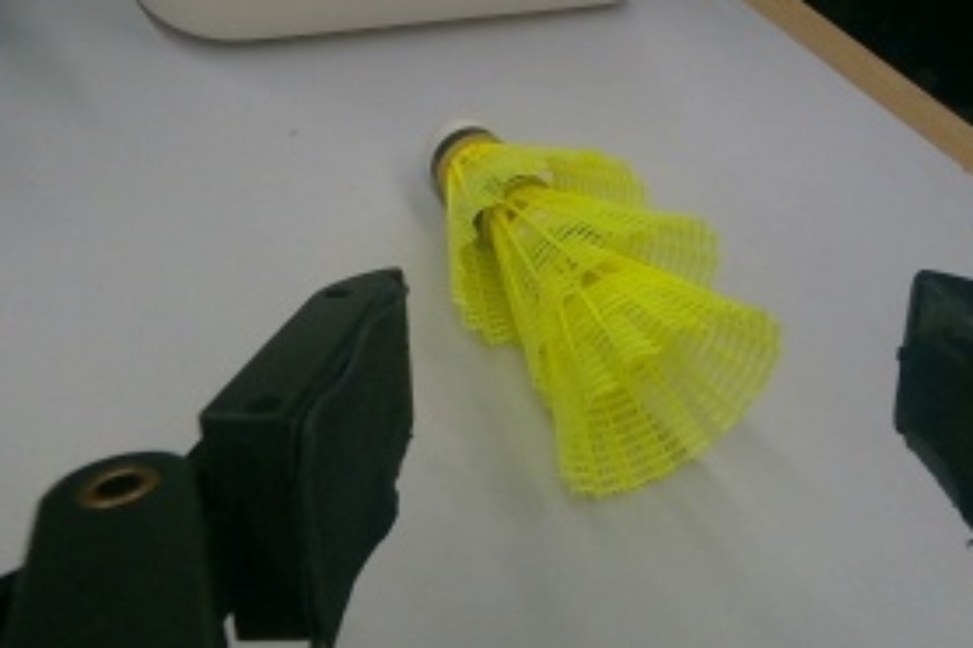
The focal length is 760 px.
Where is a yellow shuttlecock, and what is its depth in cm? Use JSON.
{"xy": [582, 267], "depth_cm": 19.6}
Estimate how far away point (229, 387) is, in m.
0.070
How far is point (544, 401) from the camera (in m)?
0.216
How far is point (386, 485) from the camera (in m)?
0.087
